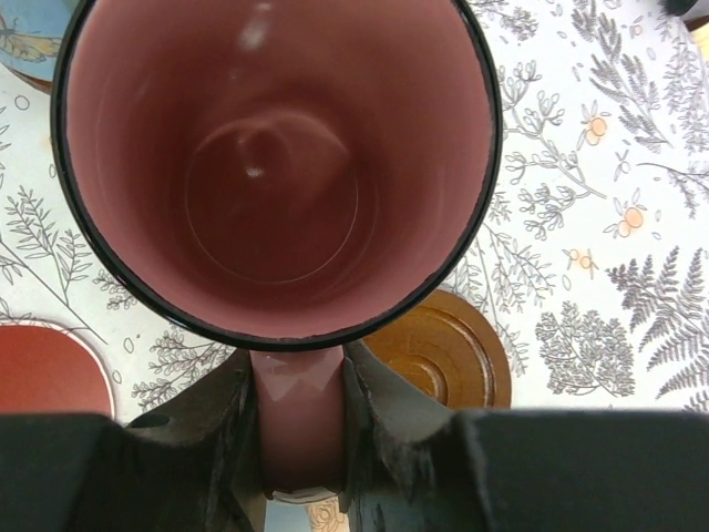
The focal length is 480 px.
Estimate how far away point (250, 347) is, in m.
0.086
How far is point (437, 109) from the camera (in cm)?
10.6
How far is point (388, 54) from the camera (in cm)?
11.1
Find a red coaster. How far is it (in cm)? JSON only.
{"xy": [18, 368], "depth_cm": 21.0}
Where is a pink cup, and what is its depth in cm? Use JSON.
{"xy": [278, 126], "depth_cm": 14.6}
